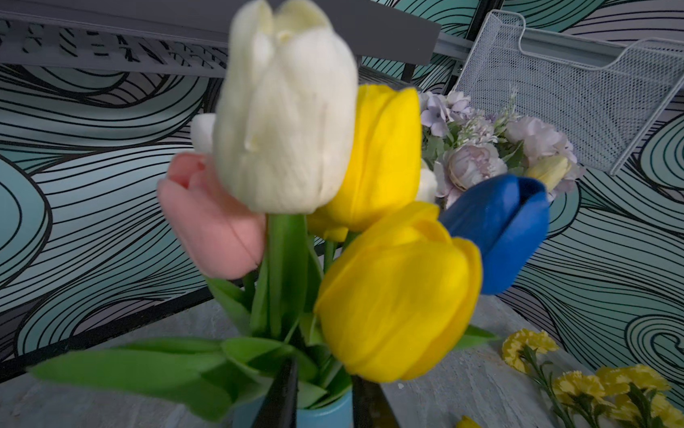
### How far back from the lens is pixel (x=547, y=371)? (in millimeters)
about 455mm

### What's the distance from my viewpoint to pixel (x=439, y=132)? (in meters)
about 0.332m

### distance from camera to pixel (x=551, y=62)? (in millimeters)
about 432mm

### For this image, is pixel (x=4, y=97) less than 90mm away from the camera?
no

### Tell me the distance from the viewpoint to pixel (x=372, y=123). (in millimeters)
about 66mm

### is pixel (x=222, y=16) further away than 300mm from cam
no

